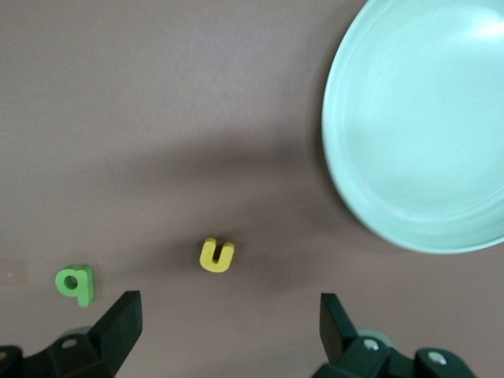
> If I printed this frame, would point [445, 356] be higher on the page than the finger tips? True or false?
false
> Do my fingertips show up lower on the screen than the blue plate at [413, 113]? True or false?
true
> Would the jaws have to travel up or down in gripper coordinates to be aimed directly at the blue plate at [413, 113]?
up
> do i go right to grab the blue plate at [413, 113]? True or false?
true
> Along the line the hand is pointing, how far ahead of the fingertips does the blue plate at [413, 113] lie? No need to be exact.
approx. 7 centimeters
